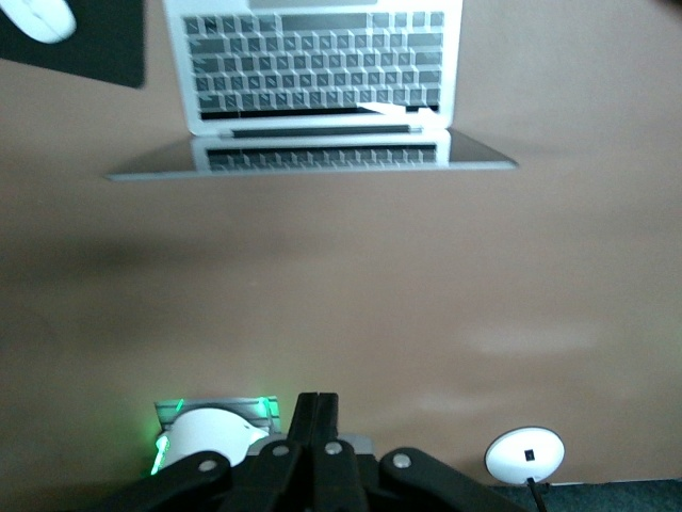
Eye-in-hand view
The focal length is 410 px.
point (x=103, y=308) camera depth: 22.8 in
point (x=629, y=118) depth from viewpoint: 19.1 in
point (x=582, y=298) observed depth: 23.5 in
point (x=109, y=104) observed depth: 18.1 in
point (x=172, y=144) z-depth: 19.0 in
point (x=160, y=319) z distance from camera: 23.2 in
